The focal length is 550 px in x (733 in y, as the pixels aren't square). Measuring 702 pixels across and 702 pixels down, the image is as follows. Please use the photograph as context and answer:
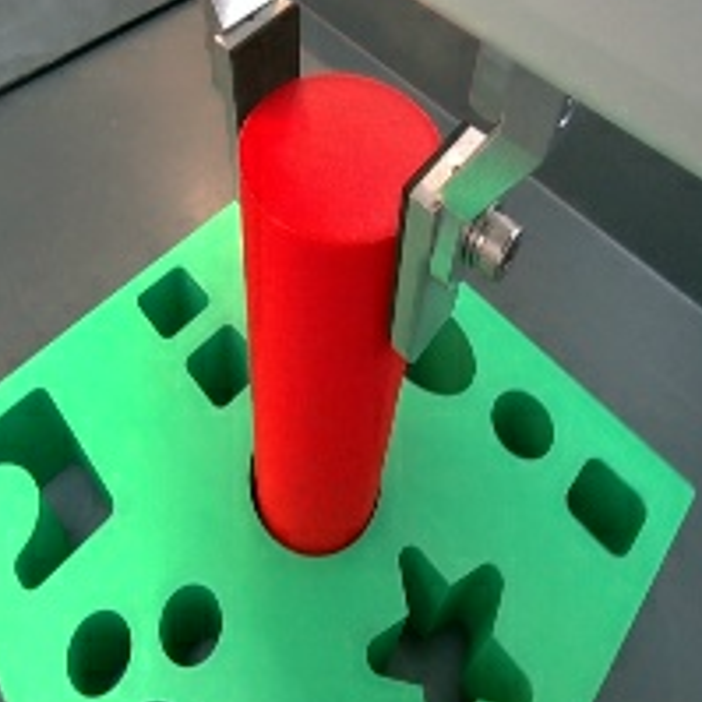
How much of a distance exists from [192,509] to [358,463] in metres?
0.07

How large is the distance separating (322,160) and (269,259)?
0.069 ft

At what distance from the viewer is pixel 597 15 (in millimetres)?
68

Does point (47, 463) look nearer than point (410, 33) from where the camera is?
Yes

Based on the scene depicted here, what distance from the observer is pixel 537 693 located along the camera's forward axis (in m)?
0.19

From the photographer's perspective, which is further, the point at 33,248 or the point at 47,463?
the point at 33,248

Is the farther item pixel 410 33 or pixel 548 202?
pixel 410 33

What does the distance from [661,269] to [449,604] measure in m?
0.24

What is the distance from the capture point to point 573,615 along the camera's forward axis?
0.666ft

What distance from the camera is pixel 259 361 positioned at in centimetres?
15.3

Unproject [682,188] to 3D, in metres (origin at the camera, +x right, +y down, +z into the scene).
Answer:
(0.195, -0.072, 0.340)

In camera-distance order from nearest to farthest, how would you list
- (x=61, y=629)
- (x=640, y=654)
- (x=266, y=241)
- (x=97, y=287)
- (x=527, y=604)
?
(x=266, y=241)
(x=61, y=629)
(x=527, y=604)
(x=640, y=654)
(x=97, y=287)

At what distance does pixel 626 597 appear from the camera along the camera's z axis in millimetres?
208

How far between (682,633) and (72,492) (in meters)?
0.29

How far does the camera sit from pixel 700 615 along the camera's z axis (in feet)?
0.85

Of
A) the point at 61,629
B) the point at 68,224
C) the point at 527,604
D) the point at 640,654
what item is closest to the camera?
the point at 61,629

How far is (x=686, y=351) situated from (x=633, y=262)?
5.6 cm

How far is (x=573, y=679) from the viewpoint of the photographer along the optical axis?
193 mm

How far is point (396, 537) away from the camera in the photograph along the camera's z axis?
210 mm

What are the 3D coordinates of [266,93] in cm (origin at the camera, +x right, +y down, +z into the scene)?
(-2.2, -5.0, 14.1)

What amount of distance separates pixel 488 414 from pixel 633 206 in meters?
0.19

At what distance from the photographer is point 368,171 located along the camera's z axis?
127 mm

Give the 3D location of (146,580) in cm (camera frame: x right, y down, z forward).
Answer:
(-7.4, 6.2, 19.3)
